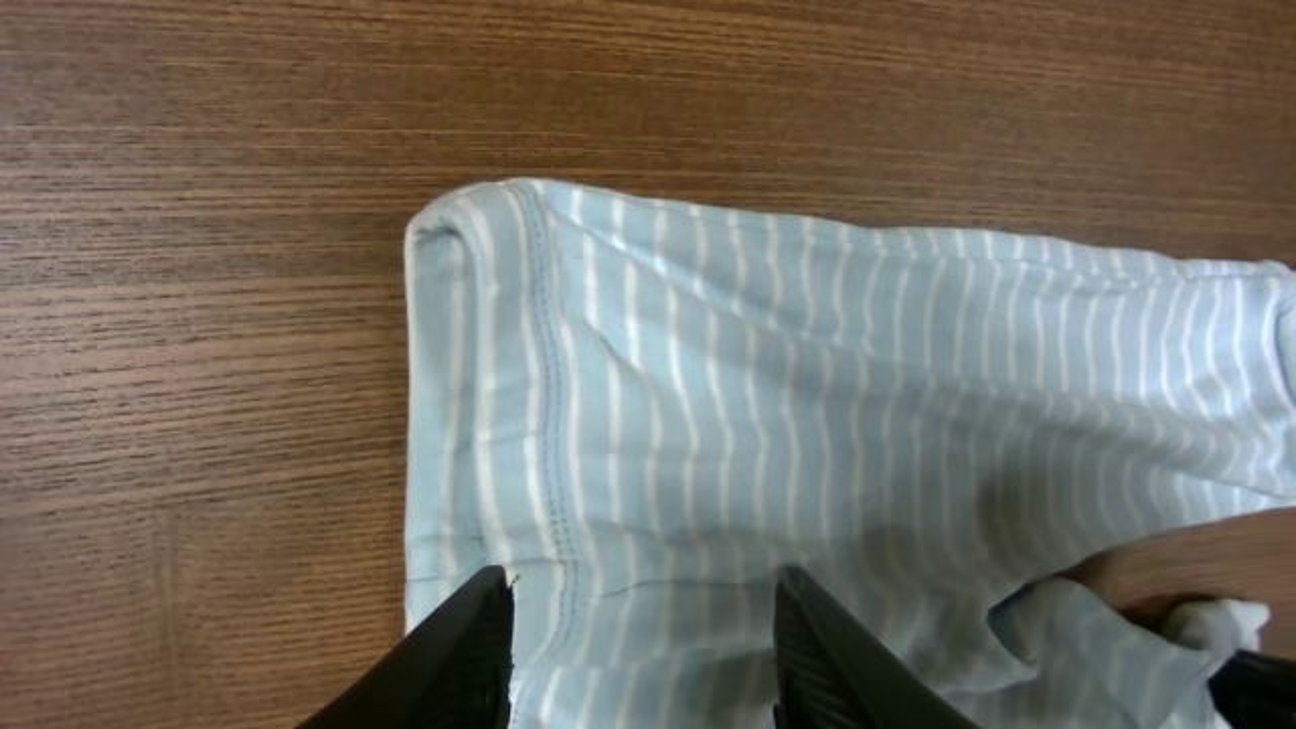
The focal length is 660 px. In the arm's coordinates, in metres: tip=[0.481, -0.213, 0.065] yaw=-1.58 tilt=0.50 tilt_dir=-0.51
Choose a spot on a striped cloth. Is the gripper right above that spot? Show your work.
Striped cloth: pixel (736, 393)
Spot straight below the gripper: (573, 495)
Error right in the image ~ 0.043 m
Error up in the image ~ 0.025 m
Image right, in the arm's axes = (cos(yaw), sin(yaw)) = (cos(-1.58), sin(-1.58)) = (-0.009, -1.000)
Image up, in the arm's axes = (-sin(yaw), cos(yaw)) = (1.000, -0.009)
Move = error right * image right + error up * image up = 0.043 * (-0.009, -1.000) + 0.025 * (1.000, -0.009) = (0.025, -0.043) m
Target = tip + move = (0.481, -0.213) + (0.025, -0.043) = (0.506, -0.256) m
Length of the move = sqrt(0.025**2 + (-0.043)**2) = 0.050 m
Lined up (within 0.02 m)? 0.050 >= 0.02, so no
